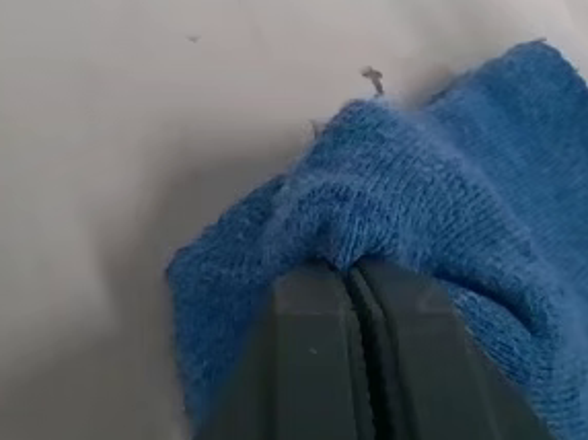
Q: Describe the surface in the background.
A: It is a plain, pale whitish-grey surface with soft shadows on it.
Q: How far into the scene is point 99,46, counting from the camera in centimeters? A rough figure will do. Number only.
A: 14
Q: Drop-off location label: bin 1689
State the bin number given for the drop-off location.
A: The drop-off location is bin 1689.
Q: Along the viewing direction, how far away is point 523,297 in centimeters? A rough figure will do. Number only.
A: 11
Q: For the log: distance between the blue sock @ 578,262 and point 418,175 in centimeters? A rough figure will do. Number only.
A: 9
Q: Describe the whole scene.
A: A pair of dark gripper fingers reaches in from the bottom of the view and presses against a bunched-up piece of blue knitted fabric. The fabric lies on a pale, plain surface, with a few loose bits of thread or fluff near its upper edge.
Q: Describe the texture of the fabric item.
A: It has a knitted texture with fine ribbed lines and a slightly fuzzy surface.
